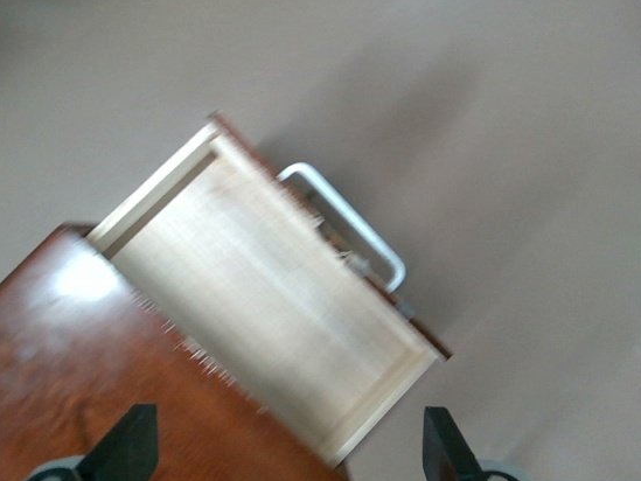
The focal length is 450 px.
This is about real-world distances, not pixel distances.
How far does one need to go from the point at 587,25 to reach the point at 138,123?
2.067 ft

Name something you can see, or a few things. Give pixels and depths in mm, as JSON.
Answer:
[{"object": "box", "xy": [84, 382], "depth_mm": 376}]

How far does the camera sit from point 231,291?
0.477 metres

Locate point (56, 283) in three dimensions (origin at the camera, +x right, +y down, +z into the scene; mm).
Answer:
(-219, 35, 372)

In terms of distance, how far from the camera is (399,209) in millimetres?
616

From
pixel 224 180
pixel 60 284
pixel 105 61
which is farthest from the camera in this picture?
pixel 105 61

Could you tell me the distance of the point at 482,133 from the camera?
62.5 cm

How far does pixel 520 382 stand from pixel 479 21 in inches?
20.00

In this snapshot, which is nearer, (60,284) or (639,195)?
(60,284)

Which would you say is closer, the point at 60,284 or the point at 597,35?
the point at 60,284

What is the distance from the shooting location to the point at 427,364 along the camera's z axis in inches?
17.77

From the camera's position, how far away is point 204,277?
1.551 ft

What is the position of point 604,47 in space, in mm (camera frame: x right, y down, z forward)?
(402, -274, 639)

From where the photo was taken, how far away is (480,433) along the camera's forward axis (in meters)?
0.638

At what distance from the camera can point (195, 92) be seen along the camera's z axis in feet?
1.907

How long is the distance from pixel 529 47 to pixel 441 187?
0.232 meters

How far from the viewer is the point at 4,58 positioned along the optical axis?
555 mm

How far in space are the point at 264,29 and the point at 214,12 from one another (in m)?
0.067
